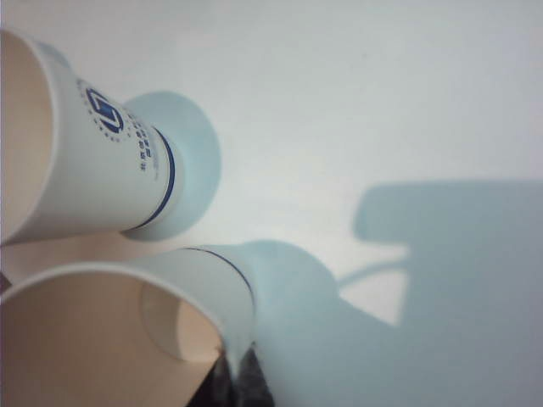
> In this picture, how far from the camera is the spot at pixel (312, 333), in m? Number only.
0.17
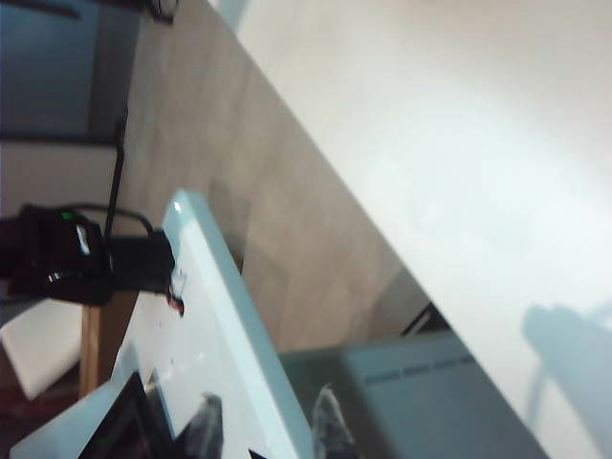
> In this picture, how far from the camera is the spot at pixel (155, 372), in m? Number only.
0.54
